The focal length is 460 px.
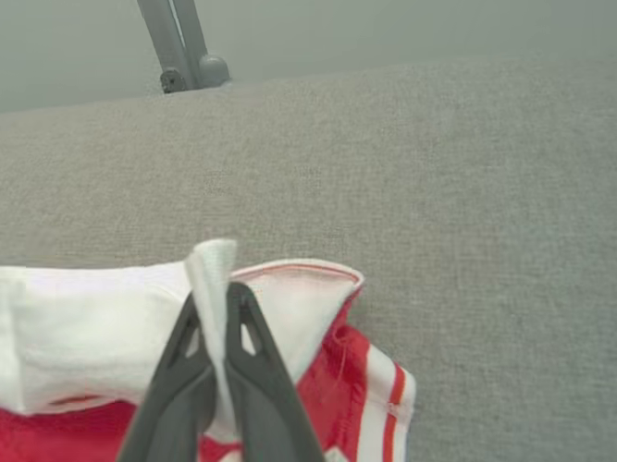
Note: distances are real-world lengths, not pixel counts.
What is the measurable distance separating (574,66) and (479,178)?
11.8cm

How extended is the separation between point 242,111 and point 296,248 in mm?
130

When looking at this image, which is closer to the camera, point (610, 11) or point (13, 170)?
point (13, 170)

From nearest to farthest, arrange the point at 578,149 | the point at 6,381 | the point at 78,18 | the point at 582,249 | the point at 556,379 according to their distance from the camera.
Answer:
the point at 6,381 < the point at 556,379 < the point at 582,249 < the point at 578,149 < the point at 78,18

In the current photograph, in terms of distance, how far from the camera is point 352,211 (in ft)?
0.804

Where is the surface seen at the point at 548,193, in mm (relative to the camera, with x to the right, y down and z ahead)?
(111, -17, 247)

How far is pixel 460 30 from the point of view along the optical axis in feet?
1.923

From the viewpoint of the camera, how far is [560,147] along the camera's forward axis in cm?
26.8

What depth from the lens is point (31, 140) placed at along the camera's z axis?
0.323 m

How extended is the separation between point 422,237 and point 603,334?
77 mm

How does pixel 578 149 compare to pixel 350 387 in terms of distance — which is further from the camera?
pixel 578 149

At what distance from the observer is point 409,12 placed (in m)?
0.572

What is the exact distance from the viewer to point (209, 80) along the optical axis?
0.639 m

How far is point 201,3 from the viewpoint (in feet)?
1.858

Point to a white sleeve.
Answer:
(55,332)

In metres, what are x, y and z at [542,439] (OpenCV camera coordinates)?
(0.079, 0.072, 0.172)

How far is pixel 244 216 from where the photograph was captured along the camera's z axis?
0.809 ft

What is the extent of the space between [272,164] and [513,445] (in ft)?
0.587
